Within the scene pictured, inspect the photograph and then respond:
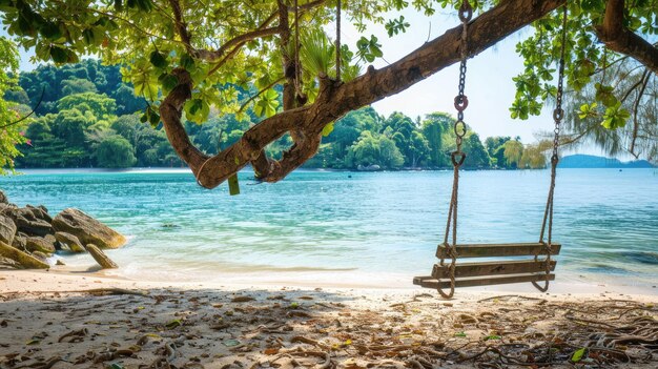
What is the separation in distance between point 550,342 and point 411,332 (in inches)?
42.8

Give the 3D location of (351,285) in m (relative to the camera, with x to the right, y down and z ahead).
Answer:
(0.41, 1.83, 9.04)

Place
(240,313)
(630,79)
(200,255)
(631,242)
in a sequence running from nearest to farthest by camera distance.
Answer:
(240,313), (630,79), (200,255), (631,242)

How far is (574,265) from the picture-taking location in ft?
43.2

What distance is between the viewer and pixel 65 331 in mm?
4012

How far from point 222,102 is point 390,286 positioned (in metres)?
4.68

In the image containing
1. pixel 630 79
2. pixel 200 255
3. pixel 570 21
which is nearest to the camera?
pixel 570 21

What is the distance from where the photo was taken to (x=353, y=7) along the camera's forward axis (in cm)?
830

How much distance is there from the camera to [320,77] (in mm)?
3945

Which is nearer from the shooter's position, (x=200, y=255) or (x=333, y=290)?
(x=333, y=290)

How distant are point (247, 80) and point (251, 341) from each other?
11.4ft

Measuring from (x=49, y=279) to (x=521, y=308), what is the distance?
6623mm

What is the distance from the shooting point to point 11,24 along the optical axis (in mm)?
2732

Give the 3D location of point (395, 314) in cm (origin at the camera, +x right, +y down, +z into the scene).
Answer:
(68, 133, 511)

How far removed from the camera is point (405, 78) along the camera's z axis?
369 cm

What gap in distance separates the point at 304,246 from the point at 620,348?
12965 millimetres

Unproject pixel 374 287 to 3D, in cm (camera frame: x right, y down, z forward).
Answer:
(82, 184, 895)

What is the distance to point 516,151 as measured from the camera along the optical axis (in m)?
15.1

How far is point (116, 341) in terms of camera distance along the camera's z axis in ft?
12.4

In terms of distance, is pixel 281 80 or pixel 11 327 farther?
pixel 281 80

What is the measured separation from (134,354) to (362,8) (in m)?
6.66

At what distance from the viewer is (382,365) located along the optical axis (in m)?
3.39

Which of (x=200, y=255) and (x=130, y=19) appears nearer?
(x=130, y=19)
